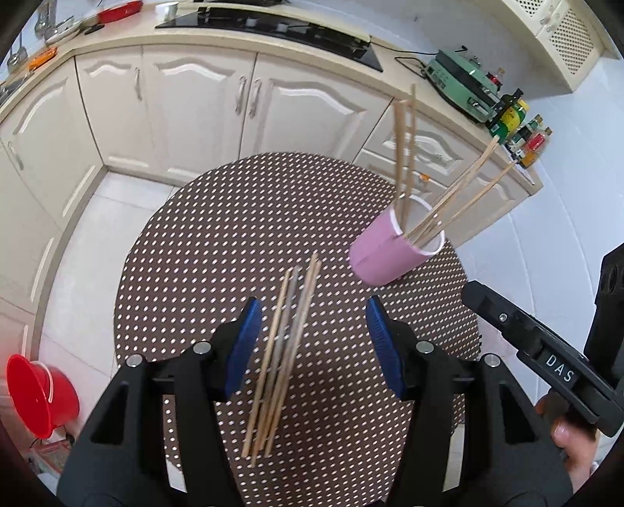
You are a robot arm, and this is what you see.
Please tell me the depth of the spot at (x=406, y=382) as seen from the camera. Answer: About 0.064 m.
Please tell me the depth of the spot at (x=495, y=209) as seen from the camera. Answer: About 0.893 m.
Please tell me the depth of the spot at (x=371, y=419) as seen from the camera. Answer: About 0.233 m.
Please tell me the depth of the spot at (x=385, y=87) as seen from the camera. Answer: About 0.543 m.
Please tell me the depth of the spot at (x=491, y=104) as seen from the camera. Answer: About 0.582 m.
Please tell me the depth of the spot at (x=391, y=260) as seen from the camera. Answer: About 0.265 m.
